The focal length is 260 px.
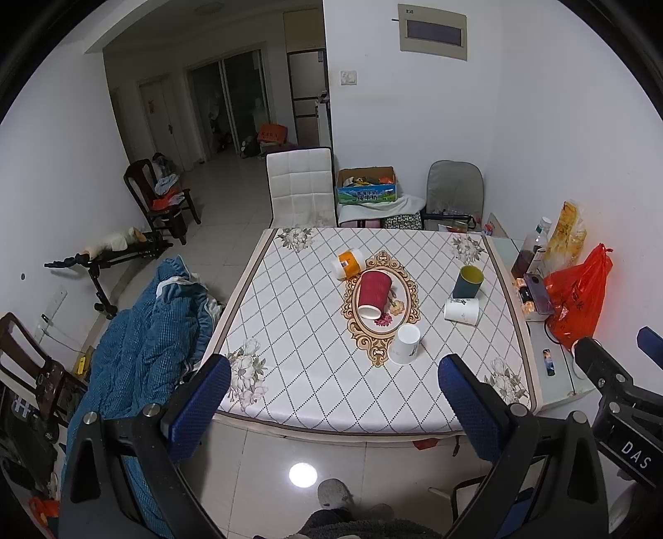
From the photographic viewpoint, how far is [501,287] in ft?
2.37

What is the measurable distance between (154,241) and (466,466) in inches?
120.18

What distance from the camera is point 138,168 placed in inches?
72.76

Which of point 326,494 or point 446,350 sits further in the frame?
point 326,494

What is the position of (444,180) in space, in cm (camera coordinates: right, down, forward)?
(71.4, -64.3, 143.1)

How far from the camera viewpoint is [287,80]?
311.2 centimetres

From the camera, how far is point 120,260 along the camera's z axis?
5.512 feet

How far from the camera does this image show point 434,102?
113.5cm

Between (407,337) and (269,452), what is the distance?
1001mm

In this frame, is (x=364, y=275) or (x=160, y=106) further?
(x=160, y=106)

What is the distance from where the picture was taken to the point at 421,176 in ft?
4.93

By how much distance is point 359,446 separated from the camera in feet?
3.41

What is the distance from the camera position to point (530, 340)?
0.57m

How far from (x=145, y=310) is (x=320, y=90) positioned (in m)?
3.90

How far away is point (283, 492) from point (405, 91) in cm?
221.4

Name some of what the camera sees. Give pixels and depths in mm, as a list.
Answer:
- patterned tablecloth (298, 373): 583 mm
- white chair (301, 187): 1524 mm
- blue blanket (145, 344): 920 mm
- dark teal cup (467, 282): 613 mm
- red ribbed cup (374, 293): 656 mm
- white cup (404, 344): 530 mm

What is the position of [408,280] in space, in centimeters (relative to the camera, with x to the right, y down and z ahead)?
(23.5, -0.1, 77.2)

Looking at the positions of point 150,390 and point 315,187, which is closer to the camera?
point 150,390
